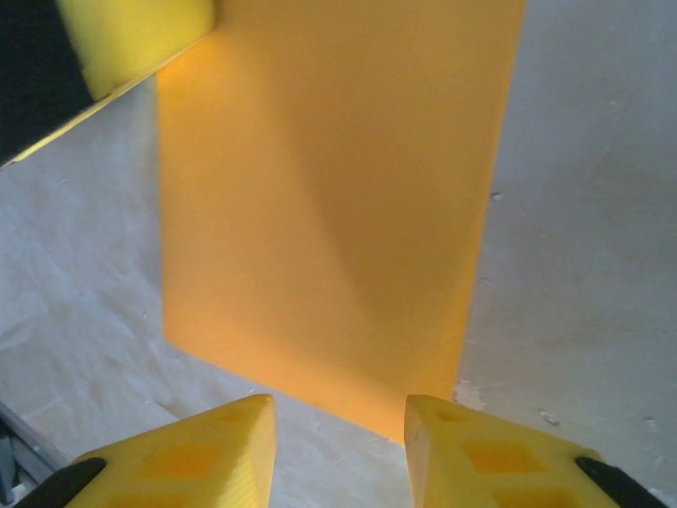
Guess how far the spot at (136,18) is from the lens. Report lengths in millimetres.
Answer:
About 83 millimetres from the camera.
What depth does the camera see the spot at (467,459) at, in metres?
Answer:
Looks like 0.064 metres.
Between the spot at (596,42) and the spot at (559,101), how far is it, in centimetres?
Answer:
approx 1.0 centimetres
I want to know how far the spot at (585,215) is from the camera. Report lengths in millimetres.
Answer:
It's 73 millimetres away.
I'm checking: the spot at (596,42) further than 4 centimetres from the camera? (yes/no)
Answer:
Yes
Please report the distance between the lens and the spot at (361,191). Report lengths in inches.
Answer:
That's 3.7 inches.
